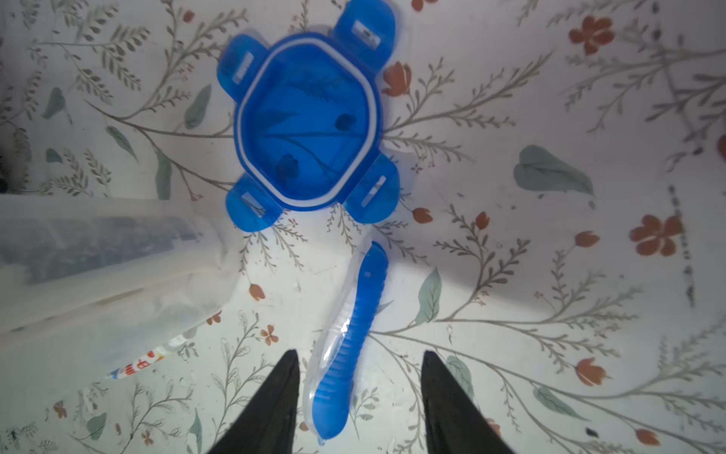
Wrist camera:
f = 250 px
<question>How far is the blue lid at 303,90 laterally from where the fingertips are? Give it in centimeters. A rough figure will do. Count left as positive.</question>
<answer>+3</answer>
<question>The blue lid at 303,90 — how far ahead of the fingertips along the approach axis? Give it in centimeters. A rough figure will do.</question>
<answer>9</answer>
